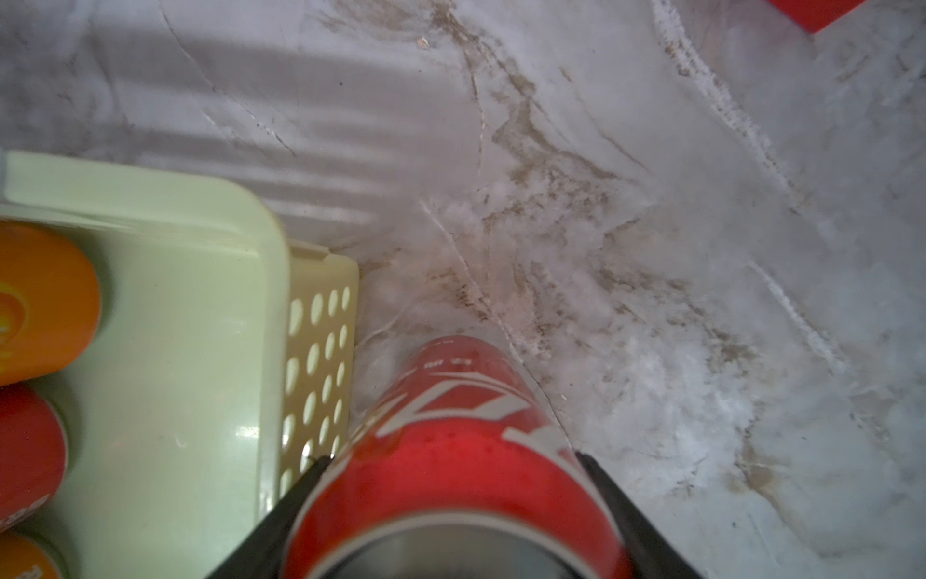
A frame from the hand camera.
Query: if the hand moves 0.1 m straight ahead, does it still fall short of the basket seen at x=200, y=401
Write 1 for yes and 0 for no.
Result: 0
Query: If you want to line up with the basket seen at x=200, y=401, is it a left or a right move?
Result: Left
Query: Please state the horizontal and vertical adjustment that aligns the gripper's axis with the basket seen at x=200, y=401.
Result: 0.124 m to the left / 0.028 m down
